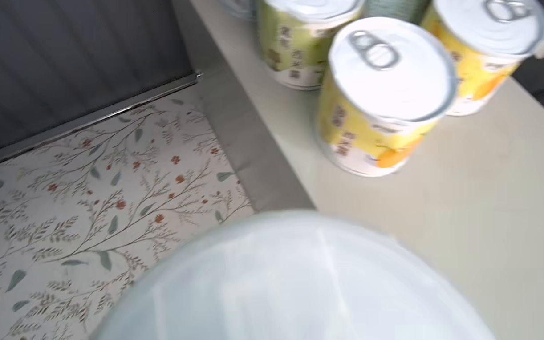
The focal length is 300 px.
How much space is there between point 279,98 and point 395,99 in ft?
0.319

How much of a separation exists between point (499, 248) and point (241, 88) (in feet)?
0.691

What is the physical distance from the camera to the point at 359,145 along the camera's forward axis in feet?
0.588

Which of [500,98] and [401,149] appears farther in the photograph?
[500,98]

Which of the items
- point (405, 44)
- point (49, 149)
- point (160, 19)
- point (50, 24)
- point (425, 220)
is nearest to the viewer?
point (405, 44)

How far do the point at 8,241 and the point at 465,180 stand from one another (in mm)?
671

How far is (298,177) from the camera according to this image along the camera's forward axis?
20.5cm

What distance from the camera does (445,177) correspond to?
0.208 metres

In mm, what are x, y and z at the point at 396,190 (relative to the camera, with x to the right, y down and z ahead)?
(87, 13, 203)

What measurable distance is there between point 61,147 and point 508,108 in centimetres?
70.5

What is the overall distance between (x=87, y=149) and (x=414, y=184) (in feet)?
1.993

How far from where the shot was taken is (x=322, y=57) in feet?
0.668

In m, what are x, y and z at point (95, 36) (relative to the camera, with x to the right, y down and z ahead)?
(-0.306, -0.220, 0.537)

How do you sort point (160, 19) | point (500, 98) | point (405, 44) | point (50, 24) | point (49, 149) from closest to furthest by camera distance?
point (405, 44) < point (500, 98) < point (50, 24) < point (160, 19) < point (49, 149)

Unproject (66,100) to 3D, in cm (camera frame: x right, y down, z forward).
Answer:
(-40.0, -12.9, 61.4)

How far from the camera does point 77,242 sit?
539 mm

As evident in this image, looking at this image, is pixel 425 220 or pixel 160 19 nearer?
pixel 425 220

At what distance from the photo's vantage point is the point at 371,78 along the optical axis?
16.1cm

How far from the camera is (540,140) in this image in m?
0.219

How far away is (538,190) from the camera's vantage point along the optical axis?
8.00 inches

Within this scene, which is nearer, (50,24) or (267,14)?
(267,14)

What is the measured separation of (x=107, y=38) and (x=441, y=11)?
55.9 centimetres

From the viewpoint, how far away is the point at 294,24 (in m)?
0.183
